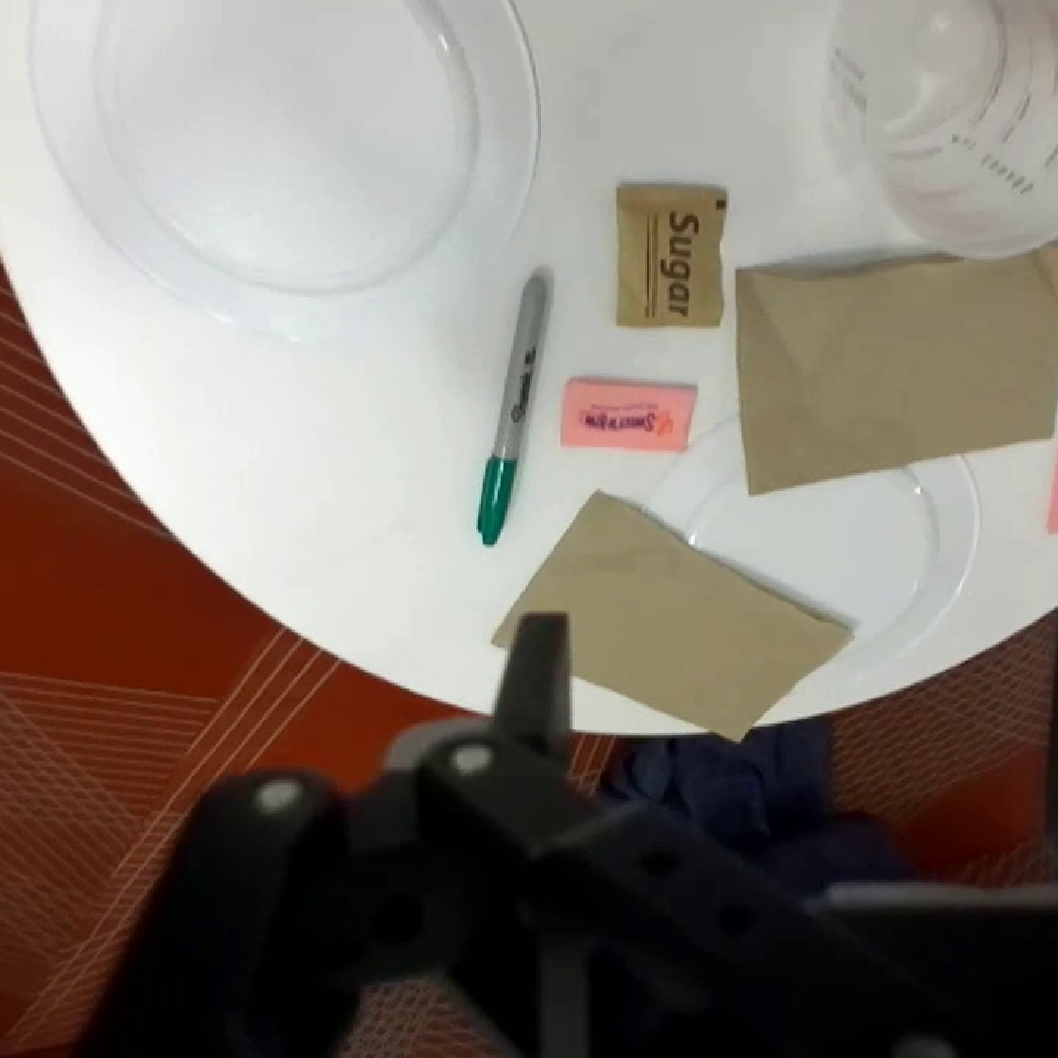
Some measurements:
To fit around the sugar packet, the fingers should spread 4.5 cm.
